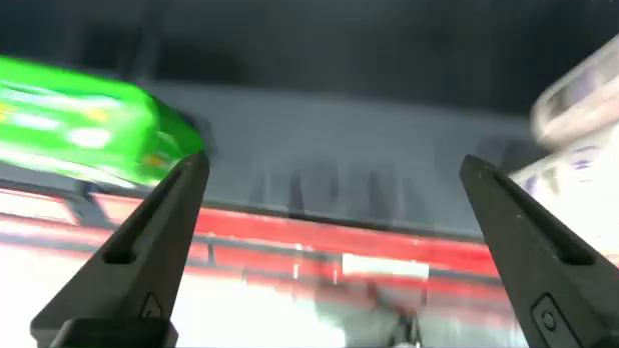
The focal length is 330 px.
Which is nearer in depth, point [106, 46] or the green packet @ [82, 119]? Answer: the green packet @ [82, 119]
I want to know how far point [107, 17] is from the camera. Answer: roughly 410 mm
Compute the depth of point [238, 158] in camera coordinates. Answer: roughly 335 mm
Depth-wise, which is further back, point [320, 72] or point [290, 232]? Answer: point [320, 72]
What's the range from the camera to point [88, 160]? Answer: roughly 233 mm
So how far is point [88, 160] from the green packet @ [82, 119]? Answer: roughly 32 mm
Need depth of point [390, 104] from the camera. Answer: roughly 356 mm
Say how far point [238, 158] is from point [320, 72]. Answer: roughly 133 mm
